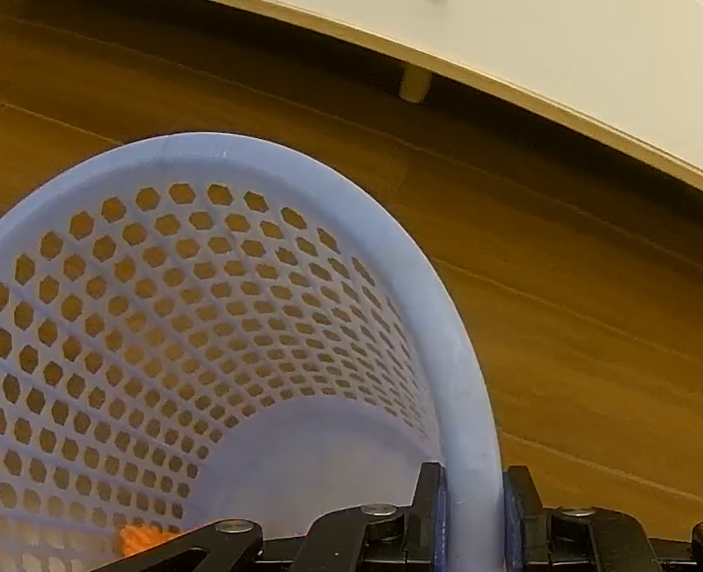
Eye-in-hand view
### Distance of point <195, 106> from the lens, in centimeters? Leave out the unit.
62.7

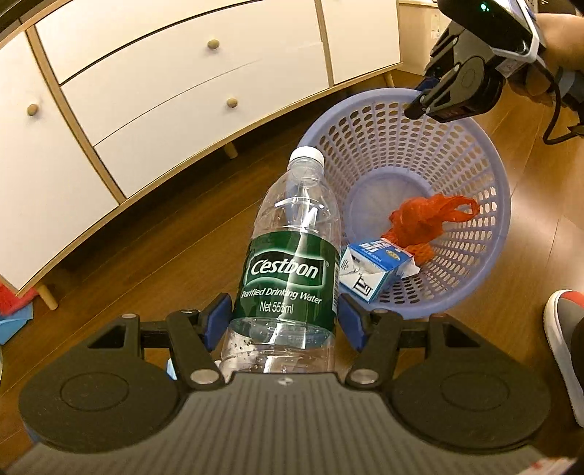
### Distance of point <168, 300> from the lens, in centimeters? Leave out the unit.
47.0

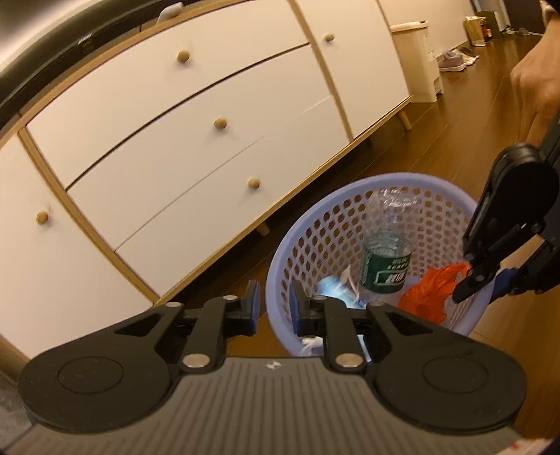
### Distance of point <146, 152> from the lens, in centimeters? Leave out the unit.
41.0

